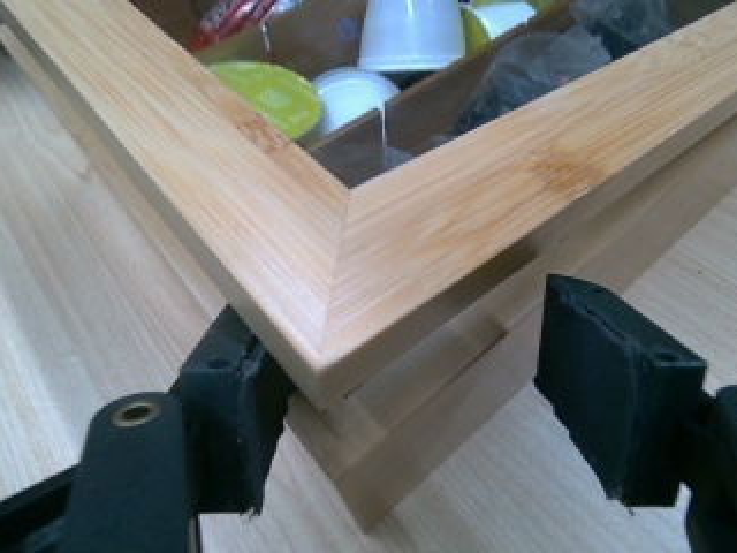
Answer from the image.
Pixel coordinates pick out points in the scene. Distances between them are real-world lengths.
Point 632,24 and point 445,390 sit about 0.162 meters from each other.
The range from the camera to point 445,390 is 0.093 meters.
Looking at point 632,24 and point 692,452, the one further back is point 632,24.
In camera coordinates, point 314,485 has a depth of 0.165 meters.
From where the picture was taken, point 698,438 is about 0.066 meters away.
